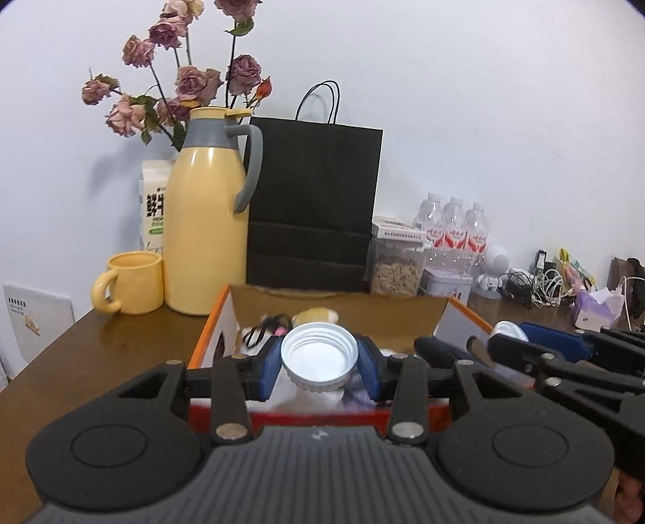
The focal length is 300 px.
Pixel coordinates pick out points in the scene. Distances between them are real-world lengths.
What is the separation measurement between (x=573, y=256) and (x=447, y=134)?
0.614 metres

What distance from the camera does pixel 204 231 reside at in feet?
1.311

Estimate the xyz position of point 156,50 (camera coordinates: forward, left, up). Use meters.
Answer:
(0.501, 0.396, 0.529)

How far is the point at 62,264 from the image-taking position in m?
0.639

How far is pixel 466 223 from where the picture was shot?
665 mm

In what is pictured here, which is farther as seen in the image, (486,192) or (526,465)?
(486,192)

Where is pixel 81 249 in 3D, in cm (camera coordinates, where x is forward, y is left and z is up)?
(63.4, 65.6, 5.5)

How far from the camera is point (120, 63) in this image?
50.2cm

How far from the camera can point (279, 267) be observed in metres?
0.571

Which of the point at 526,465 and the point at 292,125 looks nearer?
the point at 526,465

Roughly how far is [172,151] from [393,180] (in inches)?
20.14

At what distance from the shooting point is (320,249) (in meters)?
0.567

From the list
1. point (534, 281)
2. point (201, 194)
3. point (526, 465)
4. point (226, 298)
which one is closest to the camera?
point (526, 465)

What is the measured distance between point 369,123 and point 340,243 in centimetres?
28.8

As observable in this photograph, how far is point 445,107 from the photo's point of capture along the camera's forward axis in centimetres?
60.3

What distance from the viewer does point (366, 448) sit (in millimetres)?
54

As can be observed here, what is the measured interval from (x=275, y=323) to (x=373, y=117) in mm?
540

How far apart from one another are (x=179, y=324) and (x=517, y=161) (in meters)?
0.859

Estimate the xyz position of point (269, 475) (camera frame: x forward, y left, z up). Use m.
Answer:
(0.046, 0.010, -0.038)

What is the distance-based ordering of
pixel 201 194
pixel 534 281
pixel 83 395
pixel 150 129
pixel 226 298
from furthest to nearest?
pixel 534 281
pixel 150 129
pixel 201 194
pixel 226 298
pixel 83 395

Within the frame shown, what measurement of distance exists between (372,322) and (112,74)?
0.843 m

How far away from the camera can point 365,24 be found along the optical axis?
531 millimetres

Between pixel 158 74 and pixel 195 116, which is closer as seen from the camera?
pixel 195 116
